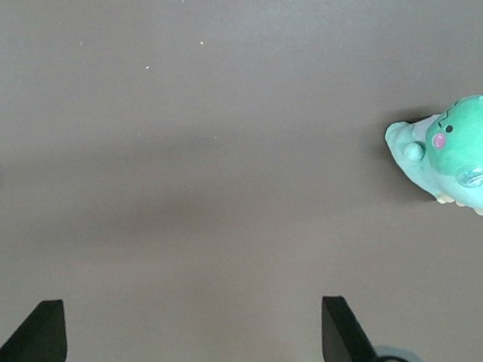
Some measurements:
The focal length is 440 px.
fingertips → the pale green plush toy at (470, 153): 398 mm
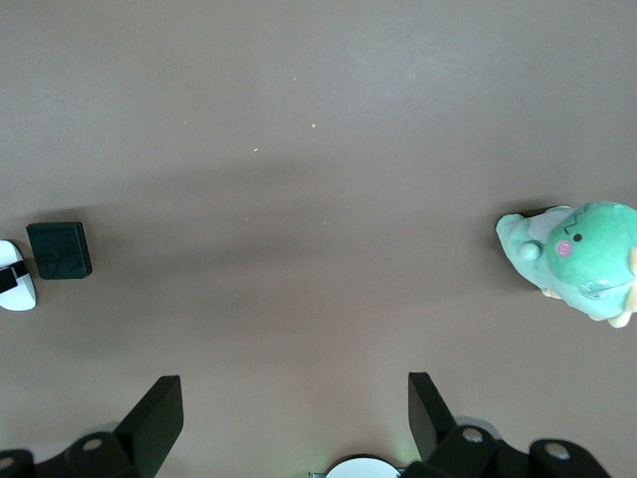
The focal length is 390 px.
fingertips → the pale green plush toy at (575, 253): 357 mm
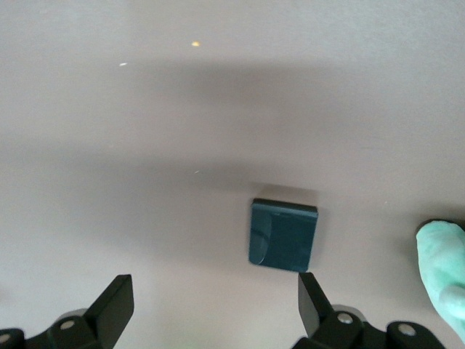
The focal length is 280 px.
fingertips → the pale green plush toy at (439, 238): 222 mm
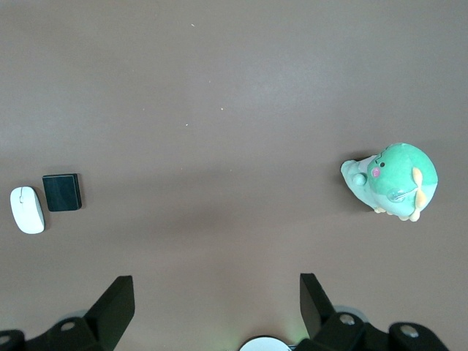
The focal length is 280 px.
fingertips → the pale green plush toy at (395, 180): 398 mm
